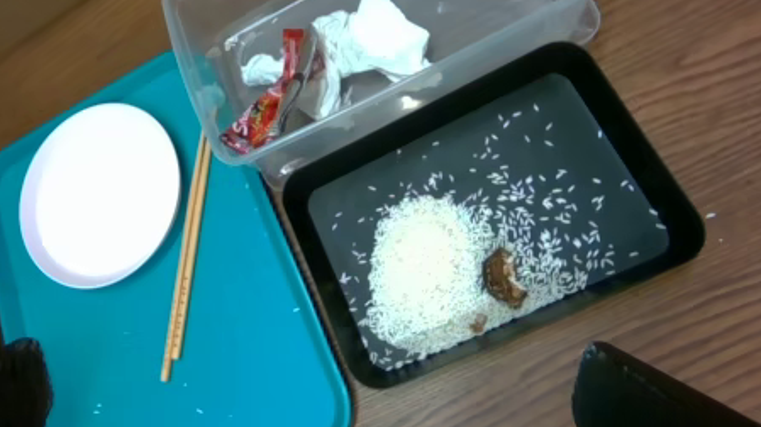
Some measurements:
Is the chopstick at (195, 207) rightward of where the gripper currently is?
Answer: no
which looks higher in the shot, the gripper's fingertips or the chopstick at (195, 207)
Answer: the chopstick at (195, 207)
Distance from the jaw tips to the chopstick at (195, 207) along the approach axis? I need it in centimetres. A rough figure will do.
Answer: 39 centimeters
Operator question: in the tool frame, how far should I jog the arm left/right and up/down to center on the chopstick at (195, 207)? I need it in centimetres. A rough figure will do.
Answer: left: 11 centimeters; down: 18 centimeters
